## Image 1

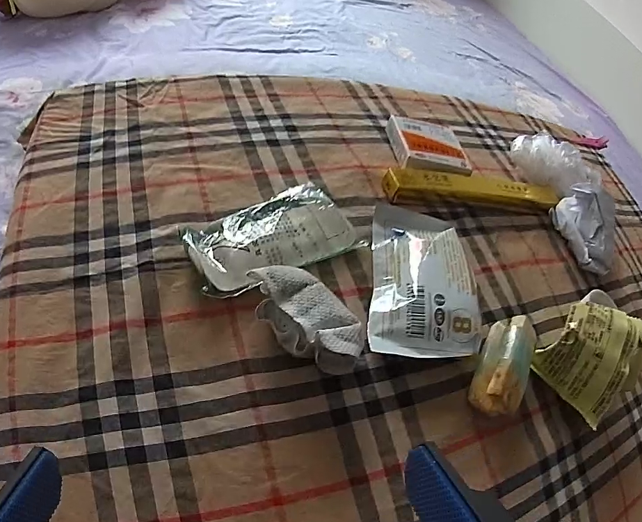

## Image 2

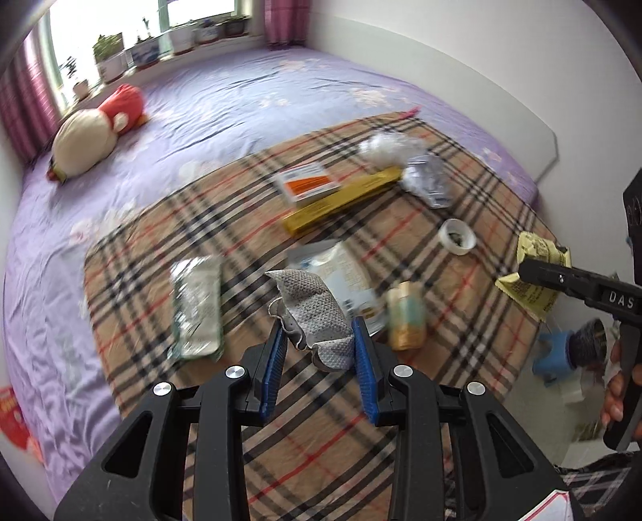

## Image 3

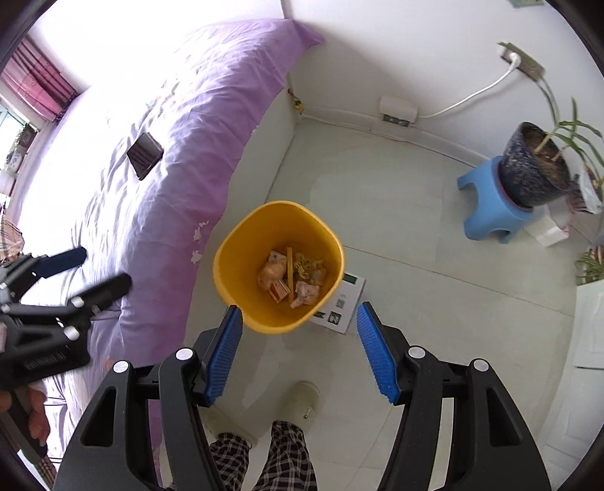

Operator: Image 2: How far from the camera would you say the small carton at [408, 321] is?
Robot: 16.3 centimeters.
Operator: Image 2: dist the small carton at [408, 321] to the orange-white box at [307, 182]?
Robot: 15.9 centimeters.
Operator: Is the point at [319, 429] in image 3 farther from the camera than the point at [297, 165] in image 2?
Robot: Yes.
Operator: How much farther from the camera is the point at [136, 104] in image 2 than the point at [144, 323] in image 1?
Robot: 47.8 centimeters.
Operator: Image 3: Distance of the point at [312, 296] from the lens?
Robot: 57.0 centimeters.
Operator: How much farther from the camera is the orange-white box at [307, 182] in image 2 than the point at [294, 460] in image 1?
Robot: 7.8 centimeters.
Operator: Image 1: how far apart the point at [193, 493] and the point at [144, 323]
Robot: 7.7 centimeters.
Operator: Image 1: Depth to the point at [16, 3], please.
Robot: 71.4 centimeters.
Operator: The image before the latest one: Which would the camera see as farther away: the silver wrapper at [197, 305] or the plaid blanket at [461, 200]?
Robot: The plaid blanket.
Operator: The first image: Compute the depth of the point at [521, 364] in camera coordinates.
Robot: 18.7 centimeters.
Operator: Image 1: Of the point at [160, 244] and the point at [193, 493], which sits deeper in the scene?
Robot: The point at [160, 244].
